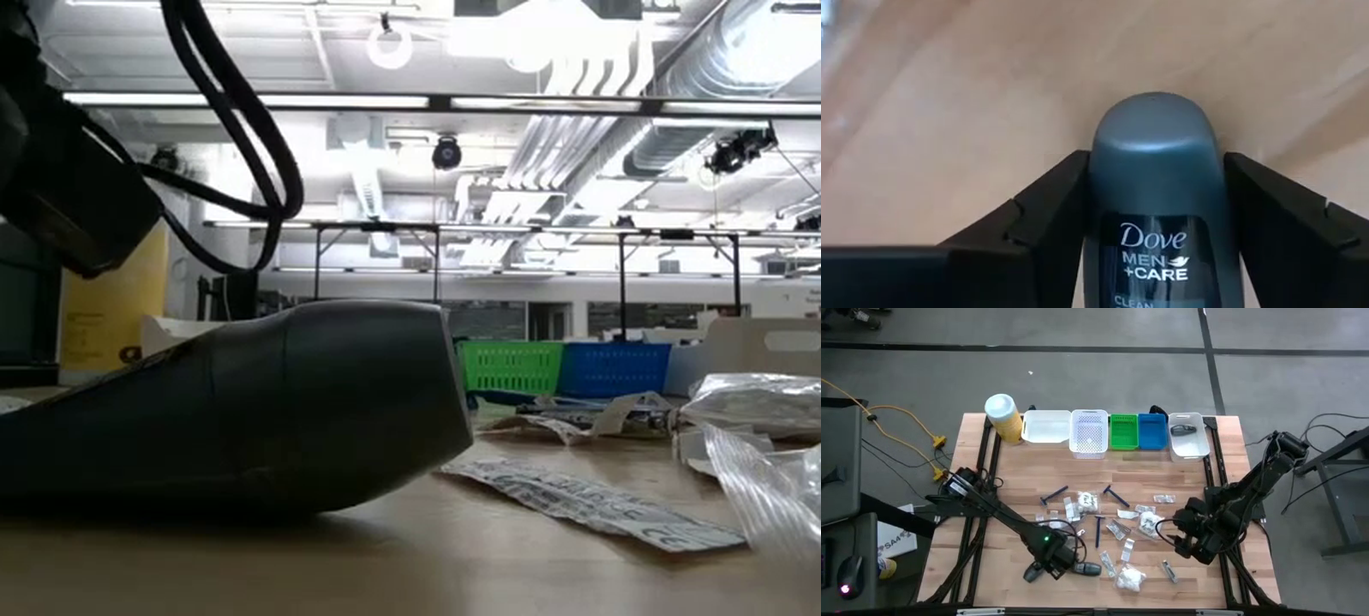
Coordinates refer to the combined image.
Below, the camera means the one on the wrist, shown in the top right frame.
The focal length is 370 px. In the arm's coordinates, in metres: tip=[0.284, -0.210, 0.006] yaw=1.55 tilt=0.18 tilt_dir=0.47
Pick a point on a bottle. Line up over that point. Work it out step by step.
Bottle: at (1154, 197)
Where the gripper would land: (1154, 171)
Offset right in the image ≈ -0.004 m
Offset up in the image ≈ 0.014 m, ignoring height (the point only appears below the landing spot because of the viewpoint)
Image right, in the arm's axes = (cos(yaw), sin(yaw)) = (cos(1.55), sin(1.55)) = (0.021, 1.000)
Image up, in the arm's axes = (-sin(yaw), cos(yaw)) = (-1.000, 0.021)
Move = offset right · image right + offset up · image up = -0.004 · (0.021, 1.000) + 0.014 · (-1.000, 0.021) = (-0.014, -0.004) m
New position = tip + move = (0.284, -0.210) + (-0.014, -0.004) = (0.270, -0.214) m
Length of the move = √((-0.014)² + (-0.004)²) = 0.015 m
Lined up to begin with (within 0.02 m)? 0.015 < 0.02, so yes
